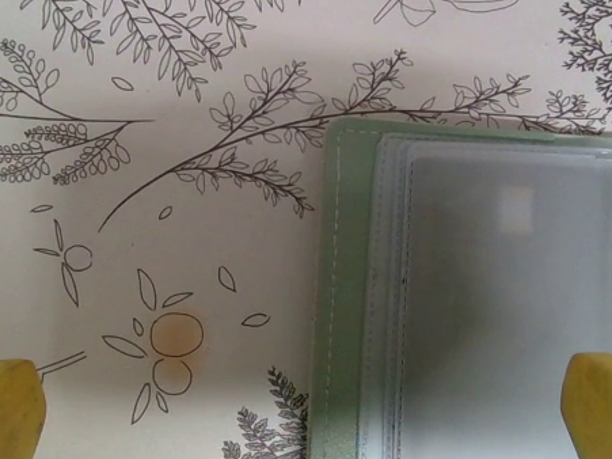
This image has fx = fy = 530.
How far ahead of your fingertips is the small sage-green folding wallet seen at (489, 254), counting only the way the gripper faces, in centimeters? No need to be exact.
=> approximately 4 cm
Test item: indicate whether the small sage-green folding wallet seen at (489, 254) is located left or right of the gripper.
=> right
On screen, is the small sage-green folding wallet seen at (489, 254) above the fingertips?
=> yes
